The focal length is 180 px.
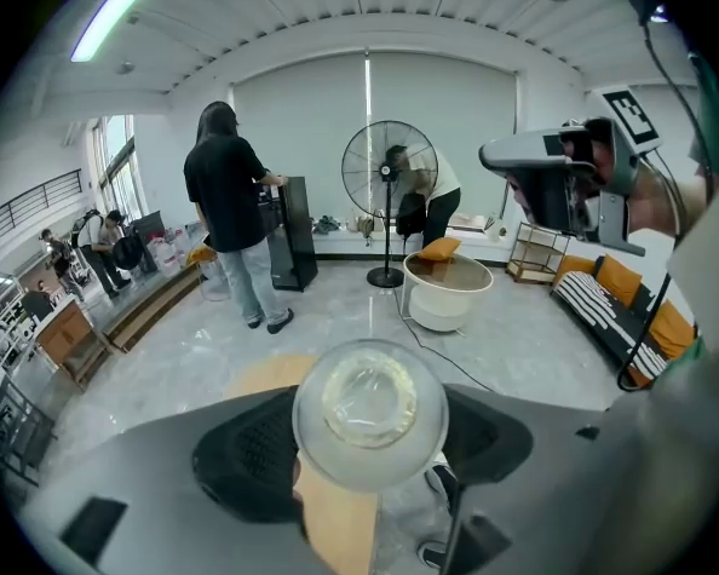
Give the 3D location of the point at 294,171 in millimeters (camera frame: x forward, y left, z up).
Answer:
(2036, 822, 1466)

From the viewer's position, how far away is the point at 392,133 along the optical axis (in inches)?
45.97

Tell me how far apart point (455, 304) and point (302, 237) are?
1.435 m

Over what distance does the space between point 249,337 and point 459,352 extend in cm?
155.1

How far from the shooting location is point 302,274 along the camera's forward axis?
69.01 inches

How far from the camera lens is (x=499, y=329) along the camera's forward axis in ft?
4.007

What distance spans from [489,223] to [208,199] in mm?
2793

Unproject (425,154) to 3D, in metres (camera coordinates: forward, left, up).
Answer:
(1.173, -0.490, 1.024)

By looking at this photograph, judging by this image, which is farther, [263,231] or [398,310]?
[398,310]

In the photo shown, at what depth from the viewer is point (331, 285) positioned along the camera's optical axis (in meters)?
1.903

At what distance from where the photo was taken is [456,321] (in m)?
1.157

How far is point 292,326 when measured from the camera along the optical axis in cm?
139.4

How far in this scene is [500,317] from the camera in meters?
1.335

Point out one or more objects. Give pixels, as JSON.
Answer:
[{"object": "container", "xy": [370, 407]}]

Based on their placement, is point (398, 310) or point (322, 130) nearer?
point (398, 310)

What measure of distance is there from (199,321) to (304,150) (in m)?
2.219

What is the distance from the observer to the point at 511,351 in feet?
3.380

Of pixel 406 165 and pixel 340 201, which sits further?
pixel 340 201
